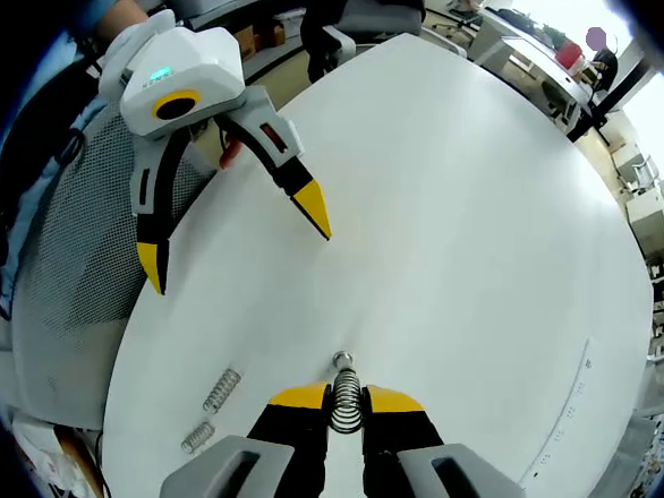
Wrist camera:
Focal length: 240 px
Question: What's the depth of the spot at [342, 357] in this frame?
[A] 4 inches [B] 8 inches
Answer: B

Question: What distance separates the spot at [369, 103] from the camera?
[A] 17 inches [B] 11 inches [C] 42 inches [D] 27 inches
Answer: B

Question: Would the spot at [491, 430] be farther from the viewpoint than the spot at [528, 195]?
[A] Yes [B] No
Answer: B

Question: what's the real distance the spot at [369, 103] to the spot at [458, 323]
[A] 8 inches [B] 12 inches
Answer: B

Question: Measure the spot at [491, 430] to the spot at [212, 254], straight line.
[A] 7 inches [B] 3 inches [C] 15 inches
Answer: C

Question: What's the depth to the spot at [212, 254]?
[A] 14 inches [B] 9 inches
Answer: B

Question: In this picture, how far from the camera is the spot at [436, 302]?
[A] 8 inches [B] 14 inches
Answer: A

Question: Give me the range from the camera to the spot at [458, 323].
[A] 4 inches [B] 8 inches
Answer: B

